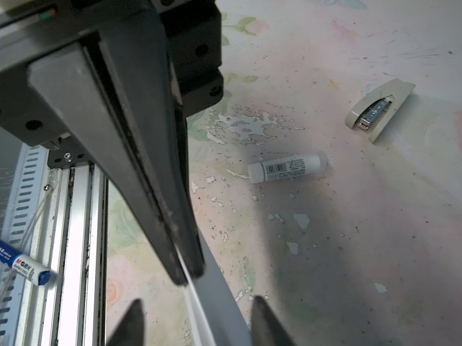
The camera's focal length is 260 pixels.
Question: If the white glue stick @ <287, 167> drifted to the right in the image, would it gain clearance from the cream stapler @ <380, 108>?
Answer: no

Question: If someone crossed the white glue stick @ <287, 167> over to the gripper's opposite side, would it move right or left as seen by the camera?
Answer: left

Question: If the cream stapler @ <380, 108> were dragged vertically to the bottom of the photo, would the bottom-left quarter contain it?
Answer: no

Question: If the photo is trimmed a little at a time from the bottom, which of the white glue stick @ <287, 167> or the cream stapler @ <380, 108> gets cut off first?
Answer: the white glue stick

